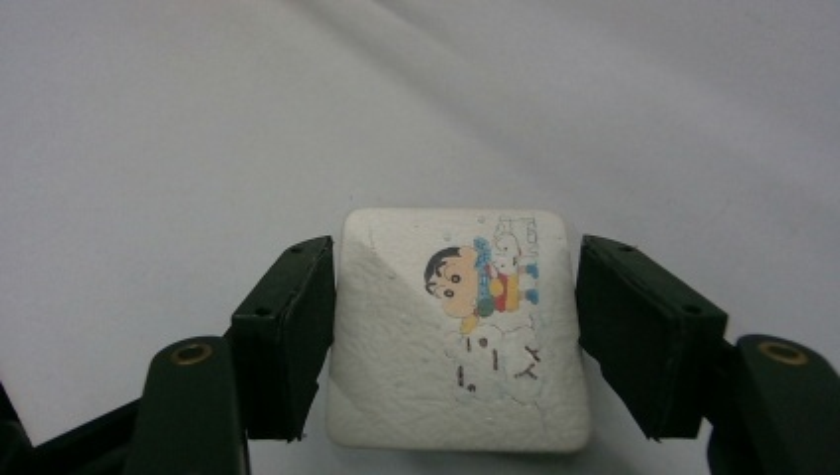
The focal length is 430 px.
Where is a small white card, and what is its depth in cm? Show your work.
Position in the image: (456, 375)
Edges: (335, 330), (577, 330)
Span in the image = 577 - 335 = 242 px
Physical span ≈ 4.8 cm
Depth = focal length * physical span / span in the image = 430 * 4.8 / 242 = 8.5 cm
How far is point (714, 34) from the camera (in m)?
0.165
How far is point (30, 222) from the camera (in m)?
0.142
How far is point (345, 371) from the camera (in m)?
0.083
